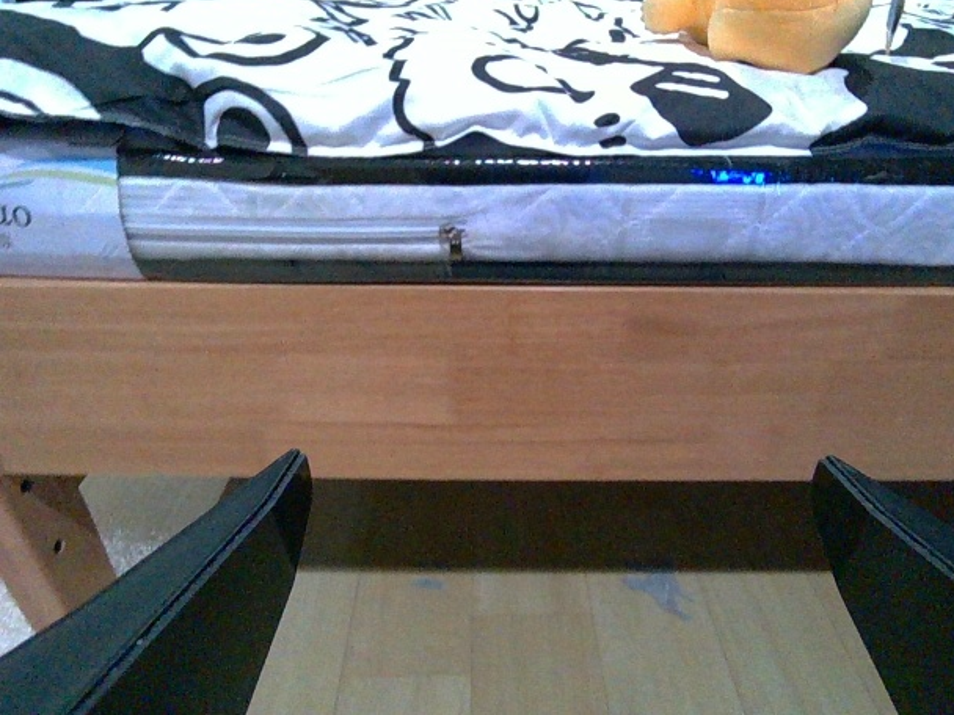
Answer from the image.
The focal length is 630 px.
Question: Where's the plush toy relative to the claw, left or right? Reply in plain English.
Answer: Pretty sure it's right.

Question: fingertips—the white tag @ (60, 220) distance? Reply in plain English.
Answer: Around 41.5 cm, I'd say.

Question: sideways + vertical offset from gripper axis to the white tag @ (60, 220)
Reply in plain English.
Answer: Move 28.3 cm to the left and 5.5 cm down.

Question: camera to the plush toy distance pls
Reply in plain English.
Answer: 41.9 cm or so.

